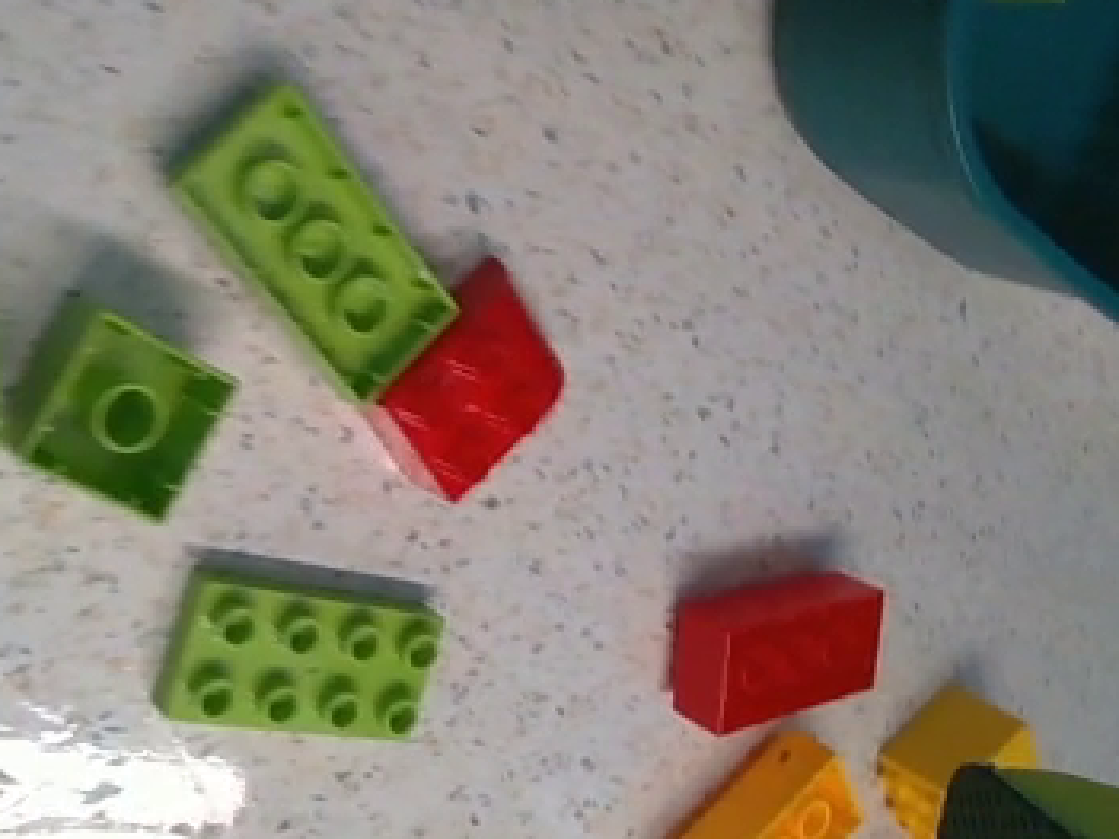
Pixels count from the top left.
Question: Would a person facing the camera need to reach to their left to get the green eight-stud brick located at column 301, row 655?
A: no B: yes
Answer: A

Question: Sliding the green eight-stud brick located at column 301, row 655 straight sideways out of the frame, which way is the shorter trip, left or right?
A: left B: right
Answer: A

